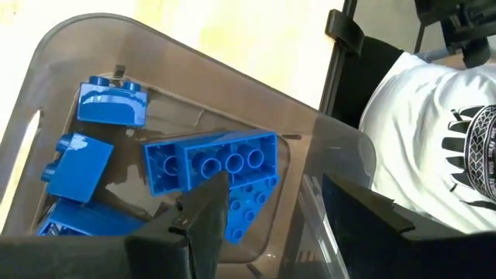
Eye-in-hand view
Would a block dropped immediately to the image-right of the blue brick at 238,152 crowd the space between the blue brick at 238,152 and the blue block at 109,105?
no
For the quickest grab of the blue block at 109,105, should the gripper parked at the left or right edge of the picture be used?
left
